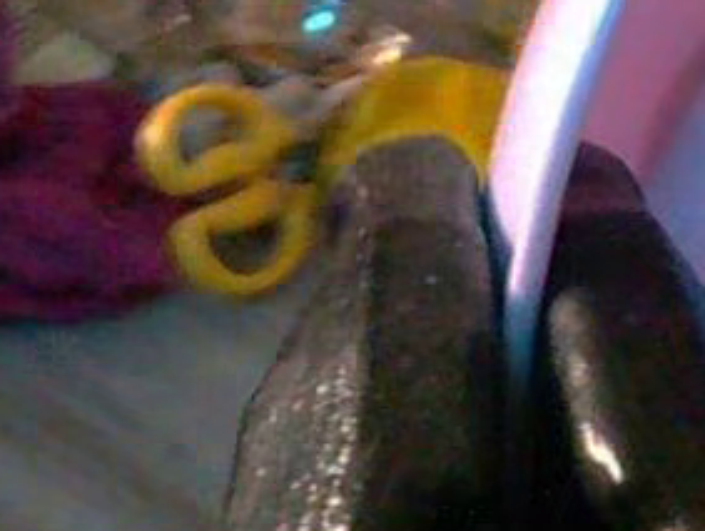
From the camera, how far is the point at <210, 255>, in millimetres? Approx. 313 mm
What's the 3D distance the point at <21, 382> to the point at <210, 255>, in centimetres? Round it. Approx. 6 cm
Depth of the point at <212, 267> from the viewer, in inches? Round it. Approx. 12 in
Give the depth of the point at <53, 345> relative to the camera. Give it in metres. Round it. Approx. 0.30 m
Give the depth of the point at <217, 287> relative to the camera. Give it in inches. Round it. Approx. 13 in
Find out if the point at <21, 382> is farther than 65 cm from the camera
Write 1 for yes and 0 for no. 0
